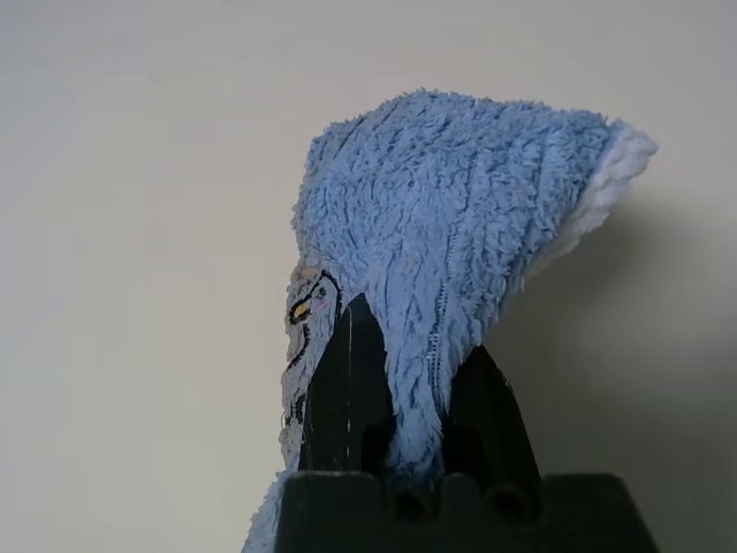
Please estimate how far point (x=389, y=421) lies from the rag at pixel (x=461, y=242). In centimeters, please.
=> 3.7 centimeters
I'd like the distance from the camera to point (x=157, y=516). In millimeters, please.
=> 202 millimeters
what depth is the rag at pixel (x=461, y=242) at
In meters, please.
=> 0.091 meters
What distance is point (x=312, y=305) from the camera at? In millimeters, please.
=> 121 millimeters
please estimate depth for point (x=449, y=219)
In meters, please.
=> 0.093 meters
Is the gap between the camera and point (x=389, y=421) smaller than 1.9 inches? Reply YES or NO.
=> NO
